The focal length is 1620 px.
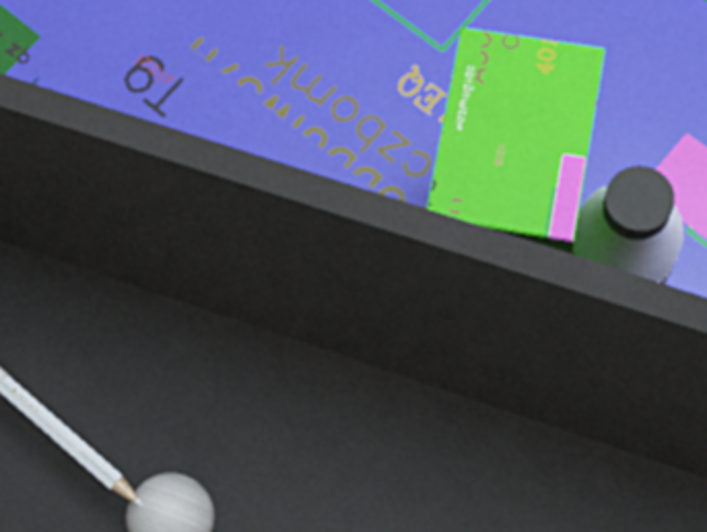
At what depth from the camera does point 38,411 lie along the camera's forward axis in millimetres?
784

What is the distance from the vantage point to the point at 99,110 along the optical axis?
0.644 metres

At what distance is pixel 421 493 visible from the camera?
0.807 meters

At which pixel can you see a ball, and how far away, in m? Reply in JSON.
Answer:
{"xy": [170, 518], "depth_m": 0.767}

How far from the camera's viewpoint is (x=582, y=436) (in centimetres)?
81.2

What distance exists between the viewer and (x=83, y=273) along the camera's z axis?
0.853 meters

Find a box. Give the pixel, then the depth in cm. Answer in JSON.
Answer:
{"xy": [518, 135], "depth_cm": 68.7}

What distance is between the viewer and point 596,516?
79.9cm
